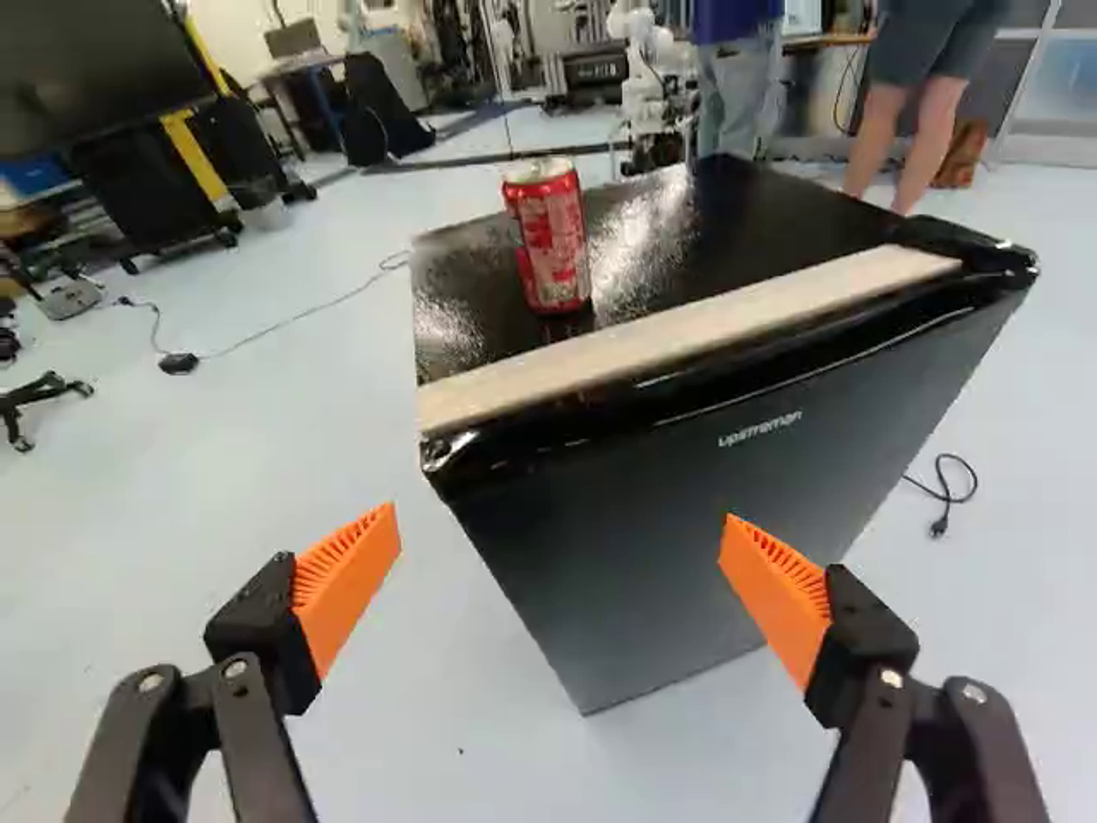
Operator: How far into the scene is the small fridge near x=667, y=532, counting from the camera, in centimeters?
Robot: around 37.9 cm
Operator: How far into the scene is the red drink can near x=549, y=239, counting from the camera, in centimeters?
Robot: around 31.1 cm
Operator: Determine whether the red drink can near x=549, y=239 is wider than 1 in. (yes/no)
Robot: yes
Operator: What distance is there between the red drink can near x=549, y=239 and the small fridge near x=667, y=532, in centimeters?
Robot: around 27.1 cm
